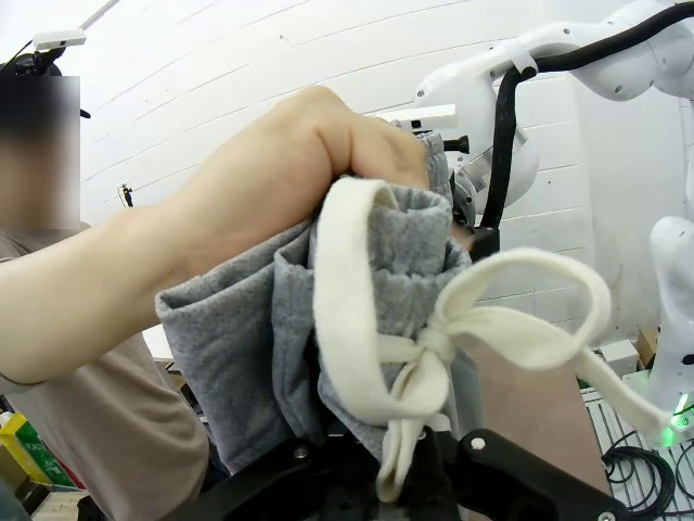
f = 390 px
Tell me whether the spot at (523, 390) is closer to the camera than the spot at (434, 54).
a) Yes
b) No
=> a)
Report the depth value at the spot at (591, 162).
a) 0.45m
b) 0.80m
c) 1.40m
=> c)
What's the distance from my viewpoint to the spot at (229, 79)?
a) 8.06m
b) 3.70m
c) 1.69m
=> c)
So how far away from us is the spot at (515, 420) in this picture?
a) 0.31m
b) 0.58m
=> b)
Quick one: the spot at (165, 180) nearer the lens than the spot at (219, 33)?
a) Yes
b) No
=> b)
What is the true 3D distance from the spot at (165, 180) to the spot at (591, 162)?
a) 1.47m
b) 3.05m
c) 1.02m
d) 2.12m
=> d)
